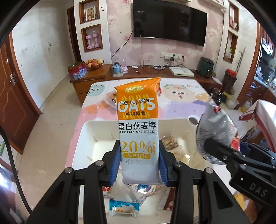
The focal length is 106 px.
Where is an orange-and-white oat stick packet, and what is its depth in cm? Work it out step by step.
Position in the image: (138, 131)
Endpoints: (119, 131), (158, 131)
Size in pixels = 158 - 119 = 39 px
Real size: about 3.9 cm
Distance from the camera = focal length * real size / size in pixels = 106 * 3.9 / 39 = 10.6 cm
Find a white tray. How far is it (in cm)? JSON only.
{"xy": [90, 132], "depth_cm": 28.4}
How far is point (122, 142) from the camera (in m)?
0.106
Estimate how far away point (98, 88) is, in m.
0.550
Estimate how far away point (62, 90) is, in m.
1.857
